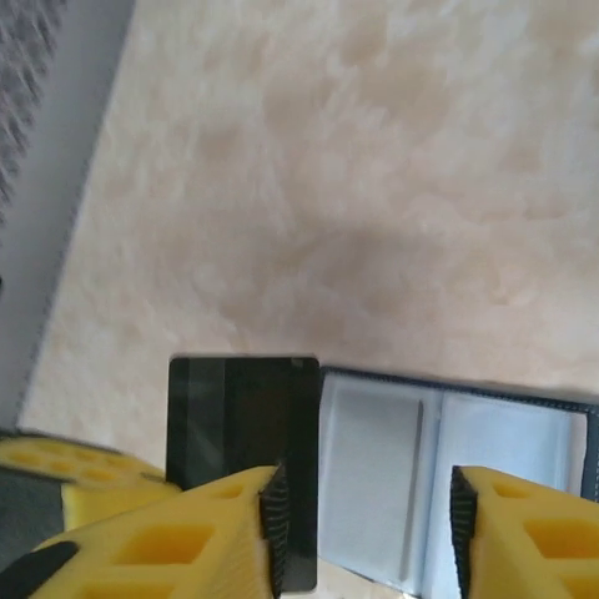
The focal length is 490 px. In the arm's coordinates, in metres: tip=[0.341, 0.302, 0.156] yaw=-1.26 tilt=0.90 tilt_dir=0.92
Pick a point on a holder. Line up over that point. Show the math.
Holder: at (492, 449)
Where the gripper would land: (559, 454)
Gap right in the picture: about -0.030 m
Gap up in the picture: about 0.001 m
Picture right, in the arm's axes = (cos(yaw), sin(yaw)) = (cos(-1.26), sin(-1.26)) = (0.306, -0.952)
Picture up, in the arm's axes = (-sin(yaw), cos(yaw)) = (0.952, 0.306)
Move = gap right * picture right + gap up * picture up = -0.030 * (0.306, -0.952) + 0.001 * (0.952, 0.306) = (-0.008, 0.029) m
New position = tip + move = (0.341, 0.302) + (-0.008, 0.029) = (0.333, 0.331) m
Length of the move = sqrt((-0.008)^2 + 0.029^2) = 0.030 m
Lined up before the move (within 0.02 m)? 0.030 >= 0.02, so no
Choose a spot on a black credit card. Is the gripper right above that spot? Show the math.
Black credit card: at (242, 418)
Where the gripper would land: (559, 454)
Gap right in the picture: about -0.084 m
Gap up in the picture: about 0.016 m
Picture right, in the arm's axes = (cos(yaw), sin(yaw)) = (cos(-1.26), sin(-1.26)) = (0.306, -0.952)
Picture up, in the arm's axes = (-sin(yaw), cos(yaw)) = (0.952, 0.306)
Move = gap right * picture right + gap up * picture up = -0.084 * (0.306, -0.952) + 0.016 * (0.952, 0.306) = (-0.010, 0.085) m
New position = tip + move = (0.341, 0.302) + (-0.010, 0.085) = (0.331, 0.387) m
Length of the move = sqrt((-0.010)^2 + 0.085^2) = 0.086 m
Lined up (within 0.02 m)? 0.086 >= 0.02, so no
